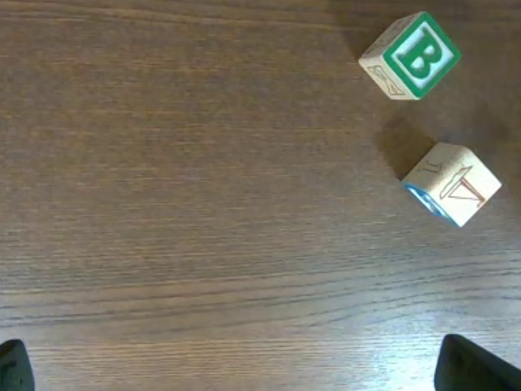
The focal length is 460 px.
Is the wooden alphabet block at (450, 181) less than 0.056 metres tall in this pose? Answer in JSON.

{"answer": true}

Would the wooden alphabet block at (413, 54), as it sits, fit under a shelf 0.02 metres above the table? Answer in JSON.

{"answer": false}

